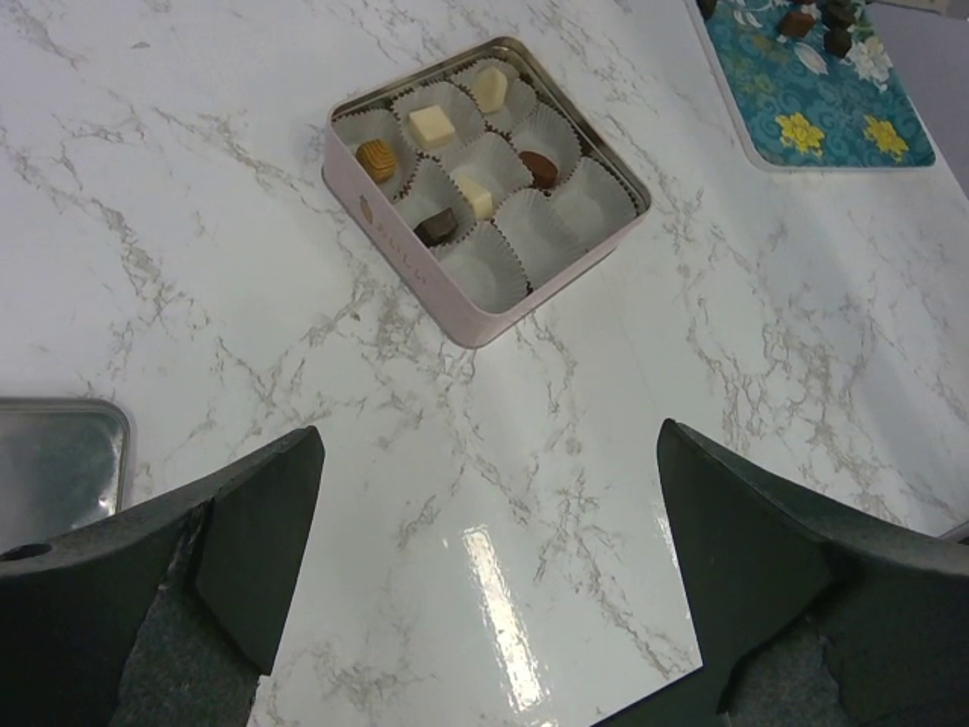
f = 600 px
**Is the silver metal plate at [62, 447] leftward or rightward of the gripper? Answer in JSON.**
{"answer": "left"}

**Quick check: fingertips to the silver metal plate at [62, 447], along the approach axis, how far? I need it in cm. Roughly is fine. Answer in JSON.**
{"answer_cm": 9}

